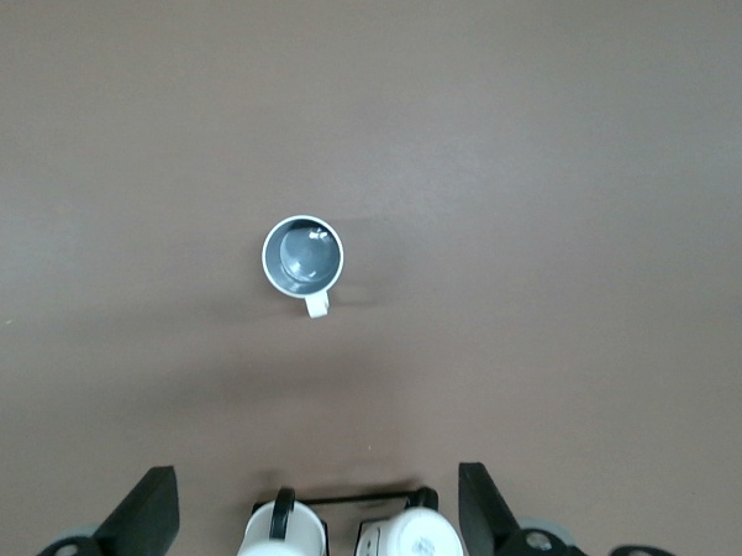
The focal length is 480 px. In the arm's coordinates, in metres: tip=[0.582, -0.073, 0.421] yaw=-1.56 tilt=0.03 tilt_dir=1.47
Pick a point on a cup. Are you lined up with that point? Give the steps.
Cup: at (282, 550)
Where the gripper would land: (347, 307)
Gap right in the picture: about -0.066 m
Gap up in the picture: about -0.223 m
Picture right, in the arm's axes = (cos(yaw), sin(yaw)) = (cos(-1.56), sin(-1.56)) = (0.011, -1.000)
Picture up, in the arm's axes = (-sin(yaw), cos(yaw)) = (1.000, 0.011)
Move = gap right * picture right + gap up * picture up = -0.066 * (0.011, -1.000) + (-0.223) * (1.000, 0.011) = (-0.224, 0.064) m
New position = tip + move = (0.582, -0.073) + (-0.224, 0.064) = (0.358, -0.009) m
Length of the move = sqrt((-0.224)^2 + 0.064^2) = 0.233 m
Lined up (within 0.02 m)? 0.233 >= 0.02, so no
